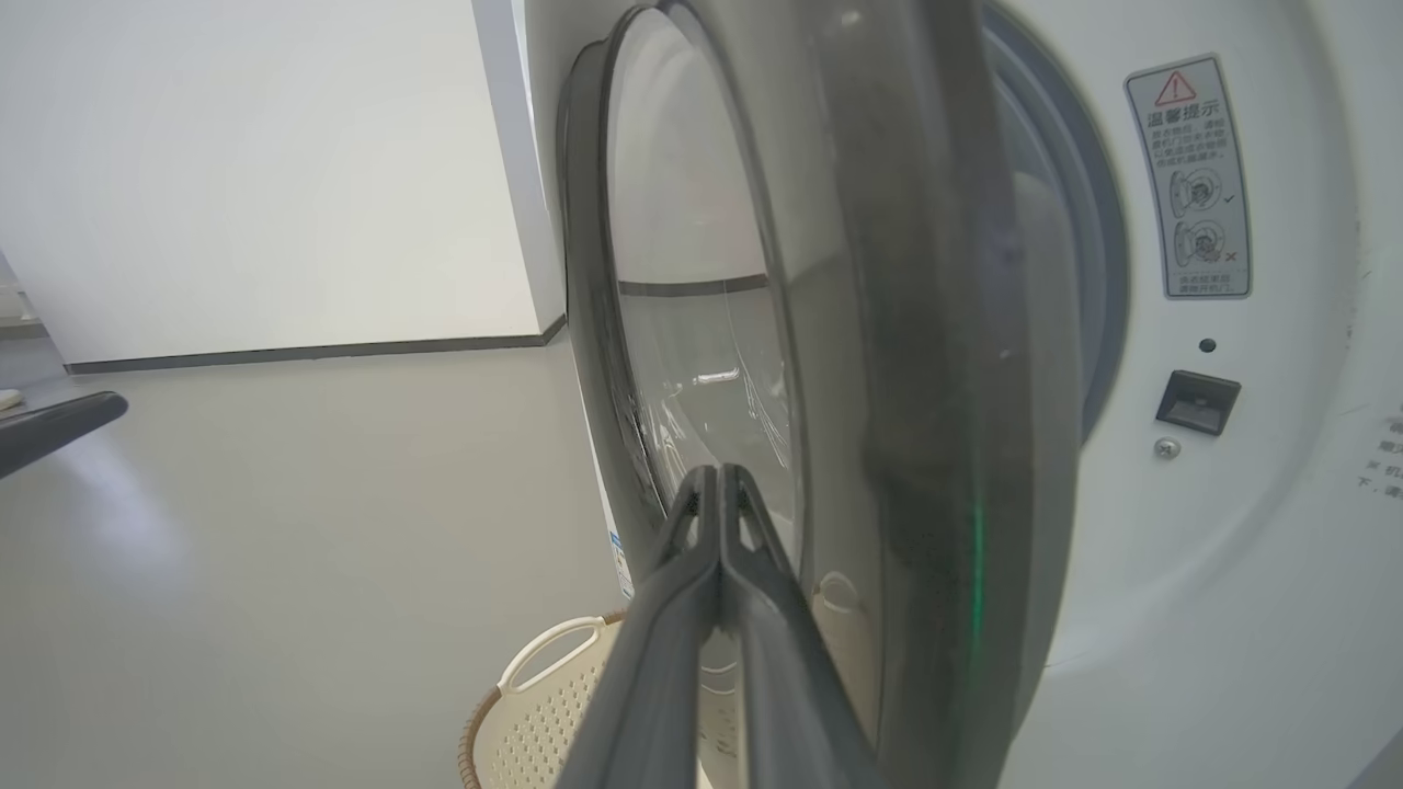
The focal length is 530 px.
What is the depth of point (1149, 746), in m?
0.22
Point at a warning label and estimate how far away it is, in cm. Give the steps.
Location: (1176, 91)
Edges: (1172, 65), (1217, 297)
Size in the image = √((1217 - 1172)² + (297 - 65)²) = 236 px
Physical size ≈ 7.7 cm
Distance = focal length · physical size / size in the image = 530 · 7.7 / 236 = 17.3 cm
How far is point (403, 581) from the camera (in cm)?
75.7
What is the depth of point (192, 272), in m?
1.52
